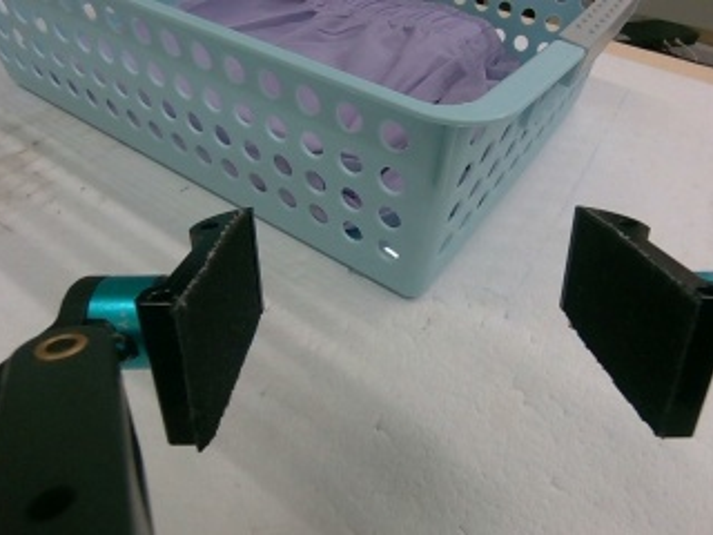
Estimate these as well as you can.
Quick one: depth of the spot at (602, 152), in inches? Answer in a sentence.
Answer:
The spot at (602, 152) has a depth from the camera of 9.9 in.
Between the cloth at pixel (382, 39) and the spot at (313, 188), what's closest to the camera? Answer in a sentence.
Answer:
In this photo, of the cloth at pixel (382, 39) and the spot at (313, 188), the one closer to the camera is the spot at (313, 188).
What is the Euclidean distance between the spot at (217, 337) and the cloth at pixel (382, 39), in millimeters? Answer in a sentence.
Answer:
The Euclidean distance from the spot at (217, 337) to the cloth at pixel (382, 39) measures 251 mm.
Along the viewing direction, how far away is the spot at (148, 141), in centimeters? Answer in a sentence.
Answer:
The estimated depth of the spot at (148, 141) from the camera is 22.3 cm.
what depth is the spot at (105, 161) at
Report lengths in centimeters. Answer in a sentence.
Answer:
The spot at (105, 161) appears at a camera distance of 23.2 cm.
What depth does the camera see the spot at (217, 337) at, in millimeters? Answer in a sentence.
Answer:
The spot at (217, 337) is at a depth of 86 mm.
